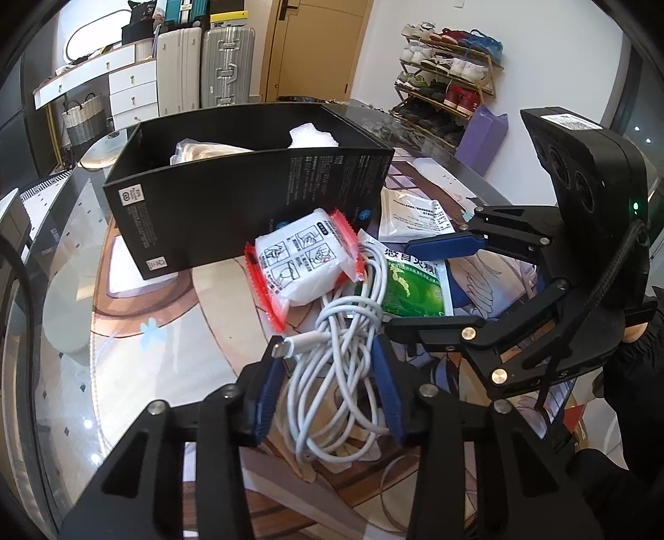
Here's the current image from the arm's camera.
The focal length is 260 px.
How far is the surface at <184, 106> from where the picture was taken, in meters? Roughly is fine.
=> 1.21
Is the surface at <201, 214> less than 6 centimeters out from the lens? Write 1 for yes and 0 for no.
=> 0
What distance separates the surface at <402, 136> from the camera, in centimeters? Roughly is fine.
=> 44
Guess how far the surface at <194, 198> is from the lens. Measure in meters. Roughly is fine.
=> 0.11
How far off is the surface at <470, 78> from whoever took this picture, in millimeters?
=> 907
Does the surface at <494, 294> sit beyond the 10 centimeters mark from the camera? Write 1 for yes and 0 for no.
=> 1
